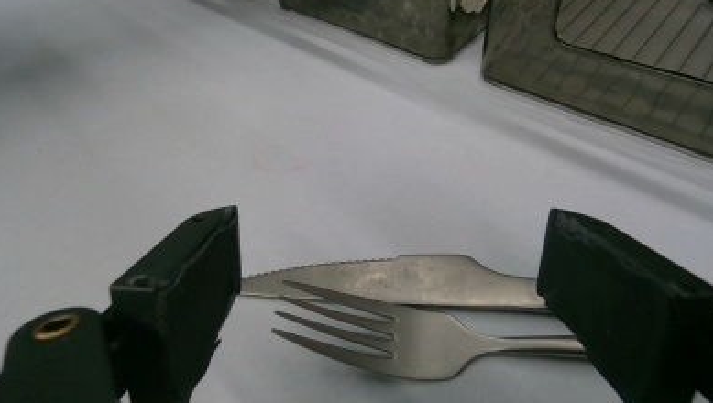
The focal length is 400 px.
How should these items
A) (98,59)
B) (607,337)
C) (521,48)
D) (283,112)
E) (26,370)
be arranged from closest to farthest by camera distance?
(26,370)
(607,337)
(521,48)
(283,112)
(98,59)

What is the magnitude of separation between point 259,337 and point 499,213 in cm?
10.2

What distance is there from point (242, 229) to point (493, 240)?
0.334 feet

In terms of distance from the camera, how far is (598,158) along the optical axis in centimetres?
16.9

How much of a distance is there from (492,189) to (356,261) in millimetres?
64

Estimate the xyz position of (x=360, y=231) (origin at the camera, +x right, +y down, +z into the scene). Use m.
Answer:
(0.001, 0.012, 0.161)

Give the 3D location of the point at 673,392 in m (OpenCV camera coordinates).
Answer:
(0.048, 0.029, 0.062)

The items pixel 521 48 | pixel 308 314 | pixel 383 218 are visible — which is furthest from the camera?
pixel 521 48

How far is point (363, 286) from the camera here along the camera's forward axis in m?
0.14

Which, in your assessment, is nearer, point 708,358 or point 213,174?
point 708,358

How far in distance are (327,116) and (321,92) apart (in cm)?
2.1

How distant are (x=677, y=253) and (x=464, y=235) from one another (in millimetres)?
71

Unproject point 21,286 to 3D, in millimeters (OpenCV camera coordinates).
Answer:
(-142, 36, 165)

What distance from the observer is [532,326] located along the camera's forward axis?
0.13 meters

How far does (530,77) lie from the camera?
191mm

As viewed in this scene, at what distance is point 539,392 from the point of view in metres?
0.12

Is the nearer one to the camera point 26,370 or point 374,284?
point 26,370

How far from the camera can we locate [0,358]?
0.469ft

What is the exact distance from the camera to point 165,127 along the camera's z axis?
221 millimetres

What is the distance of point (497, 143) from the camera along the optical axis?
181 mm

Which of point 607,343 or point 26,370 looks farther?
point 607,343

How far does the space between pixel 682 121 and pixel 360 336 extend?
0.497ft

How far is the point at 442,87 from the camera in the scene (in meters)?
0.21
